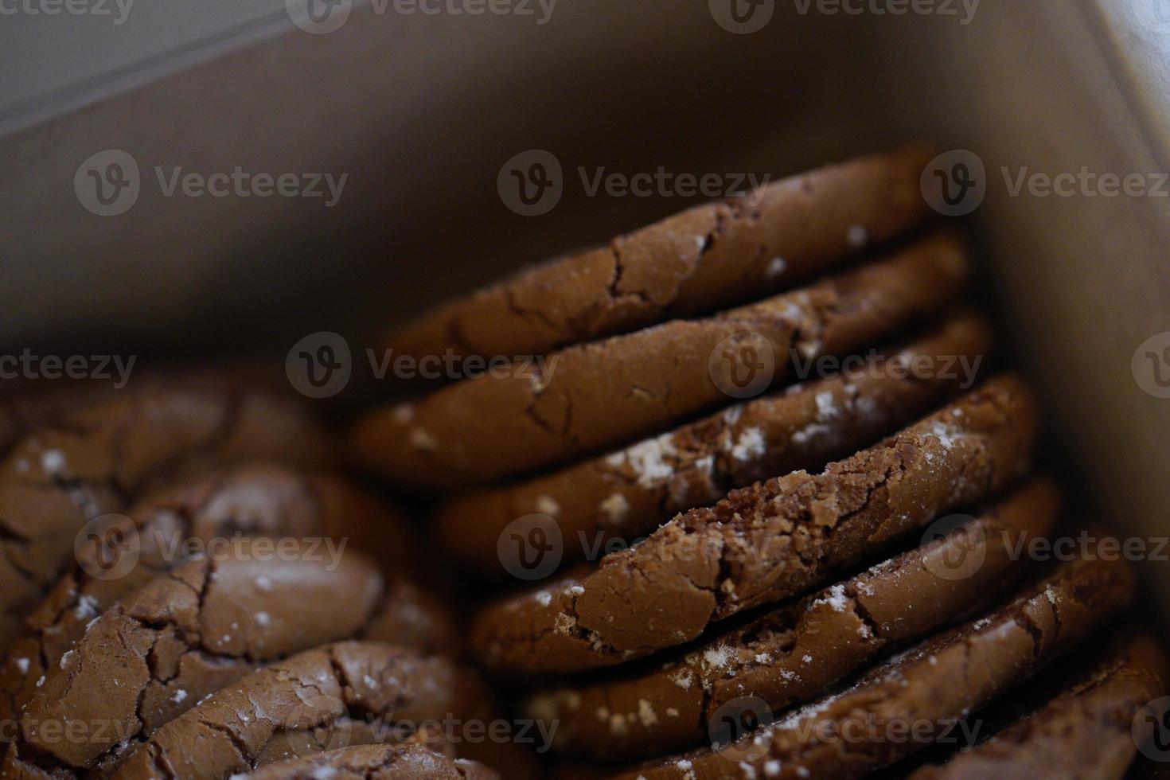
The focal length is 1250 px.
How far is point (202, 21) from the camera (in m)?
0.145
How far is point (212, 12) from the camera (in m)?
0.145
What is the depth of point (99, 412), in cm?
15.9
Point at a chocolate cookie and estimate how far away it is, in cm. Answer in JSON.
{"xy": [652, 376], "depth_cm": 13.9}
